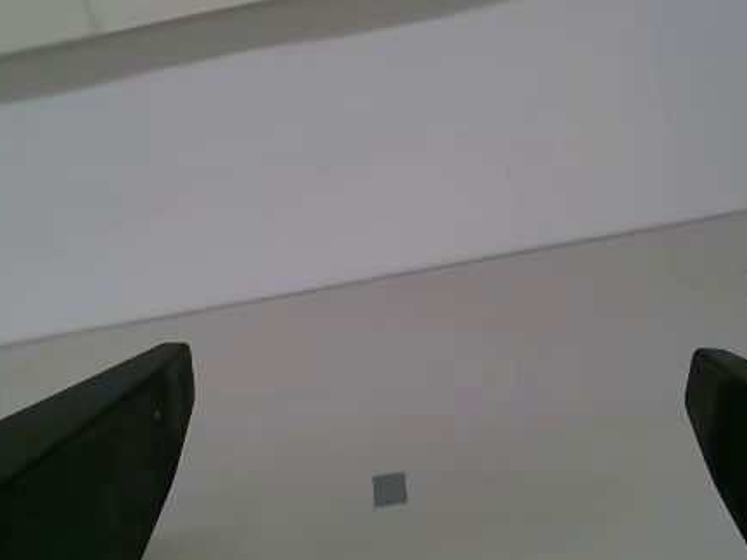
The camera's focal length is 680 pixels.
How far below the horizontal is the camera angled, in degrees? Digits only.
39
